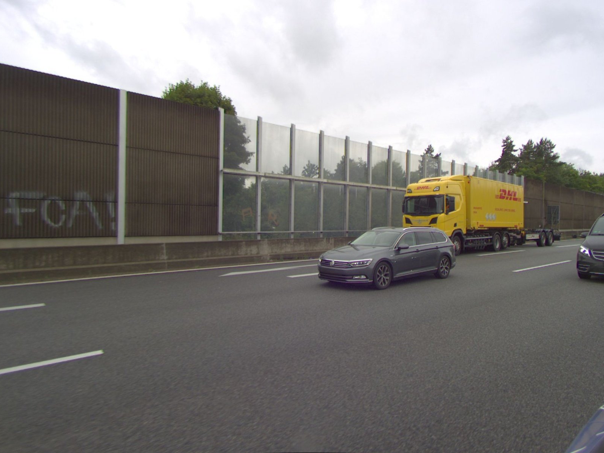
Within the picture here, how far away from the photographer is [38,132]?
12.3m

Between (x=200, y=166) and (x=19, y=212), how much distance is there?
629 centimetres

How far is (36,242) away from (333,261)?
32.5 ft

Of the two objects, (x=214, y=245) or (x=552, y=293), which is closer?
(x=552, y=293)

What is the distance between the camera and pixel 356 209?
164 feet

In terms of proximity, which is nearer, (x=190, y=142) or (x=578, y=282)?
(x=578, y=282)

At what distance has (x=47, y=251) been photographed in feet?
37.1

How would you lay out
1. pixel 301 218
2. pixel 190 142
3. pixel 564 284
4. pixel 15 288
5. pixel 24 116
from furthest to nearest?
pixel 301 218 > pixel 190 142 > pixel 24 116 > pixel 15 288 > pixel 564 284

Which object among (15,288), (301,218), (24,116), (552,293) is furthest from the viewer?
(301,218)

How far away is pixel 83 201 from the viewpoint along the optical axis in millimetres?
13152

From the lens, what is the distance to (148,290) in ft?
29.1

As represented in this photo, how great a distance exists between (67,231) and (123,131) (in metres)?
3.96

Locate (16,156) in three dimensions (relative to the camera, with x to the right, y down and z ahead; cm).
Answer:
(-897, -211, 1200)

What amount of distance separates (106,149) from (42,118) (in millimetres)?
2021

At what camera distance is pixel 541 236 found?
26.1m

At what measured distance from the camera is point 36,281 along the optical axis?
10720mm

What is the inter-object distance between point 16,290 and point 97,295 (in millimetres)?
2371

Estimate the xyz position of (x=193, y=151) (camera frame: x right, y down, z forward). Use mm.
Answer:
(-4478, -2988, 15594)

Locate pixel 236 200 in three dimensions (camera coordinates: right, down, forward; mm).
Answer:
(-4855, -1877, 28056)

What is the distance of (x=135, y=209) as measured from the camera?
14.3 meters

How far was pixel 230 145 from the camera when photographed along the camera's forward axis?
20258 mm

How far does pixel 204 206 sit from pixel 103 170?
3976 mm

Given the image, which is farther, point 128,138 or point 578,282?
point 128,138
